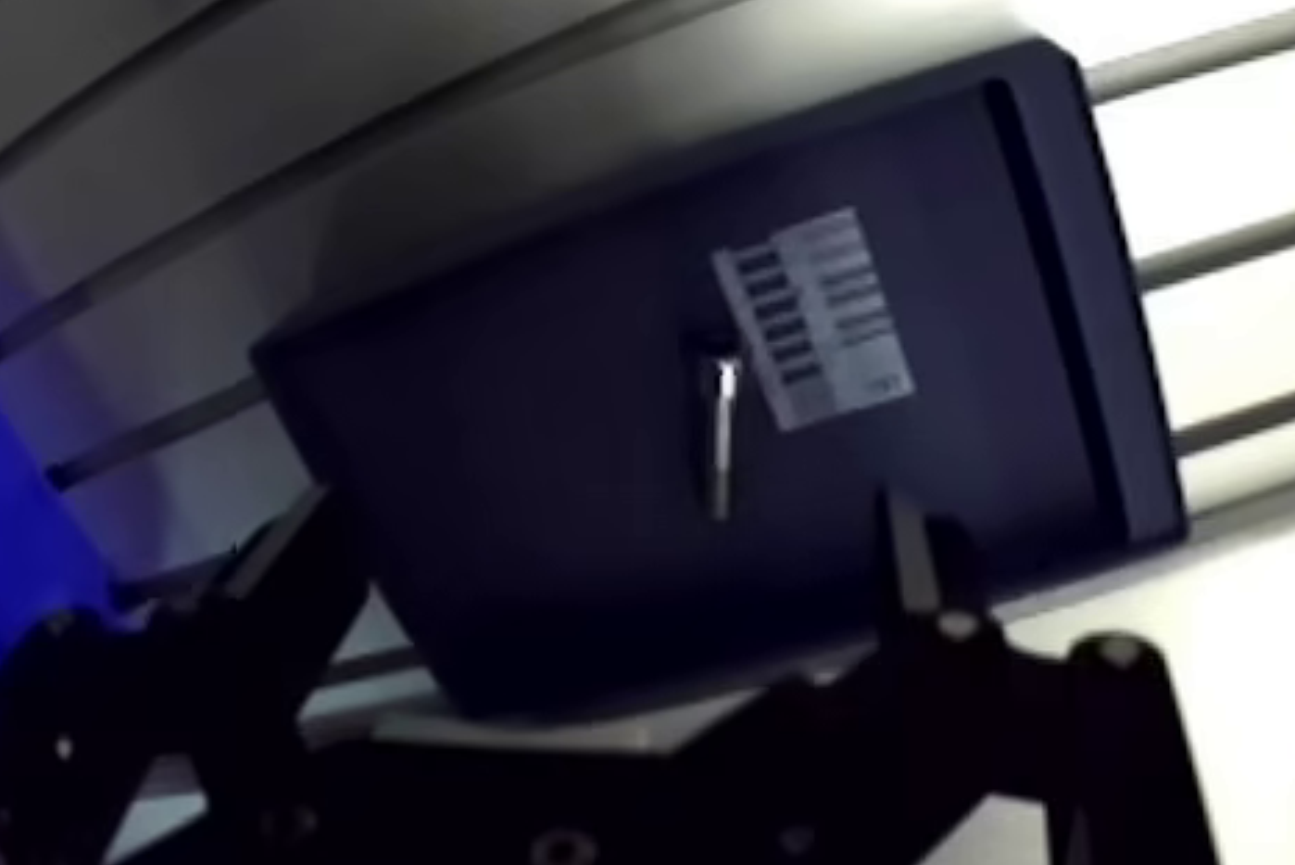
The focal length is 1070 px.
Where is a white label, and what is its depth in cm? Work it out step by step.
Location: (798, 279)
Endpoints: (781, 229), (845, 413)
Size in pixels = √((845 - 781)² + (413 - 229)²) = 195 px
Real size ≈ 4.9 cm
Depth = focal length · real size / size in pixels = 1070 · 4.9 / 195 = 26.9 cm
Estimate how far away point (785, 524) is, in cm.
28.2
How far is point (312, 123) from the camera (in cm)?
24.9
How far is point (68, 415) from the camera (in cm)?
29.1
